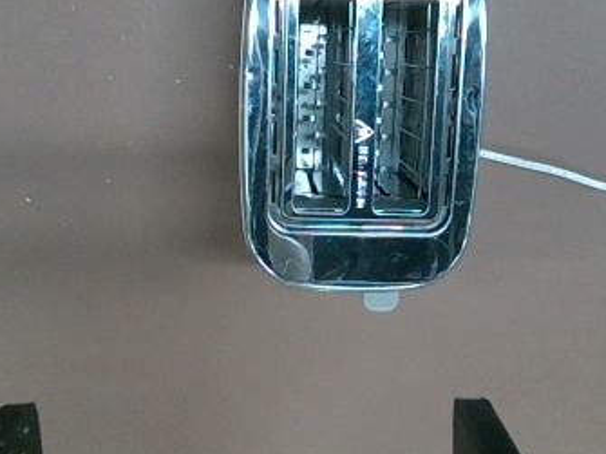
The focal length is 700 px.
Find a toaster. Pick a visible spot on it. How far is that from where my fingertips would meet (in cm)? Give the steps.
Where the fingertips would meet: at (247, 413), depth ≈ 16.4 cm
Toaster: at (362, 100), depth ≈ 44.4 cm
Ahead = object depth − fingertip depth = 44.4 − 16.4 = 28.0 cm
Right of the fingertips ≈ 5.4 cm
Down from the fingertips ≈ -9.6 cm
Straight-line distance = √(ahead² + right² + down²) = √(28.0² + 5.4² + (-9.6)²) = 30.1 cm
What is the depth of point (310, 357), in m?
0.66
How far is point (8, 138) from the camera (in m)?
0.62
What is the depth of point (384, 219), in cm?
45.6
